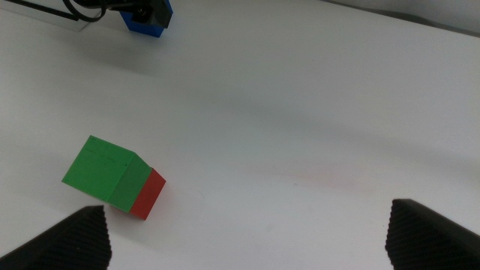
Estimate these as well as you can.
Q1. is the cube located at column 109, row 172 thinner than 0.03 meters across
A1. no

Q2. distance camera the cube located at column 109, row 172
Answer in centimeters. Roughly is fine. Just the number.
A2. 31

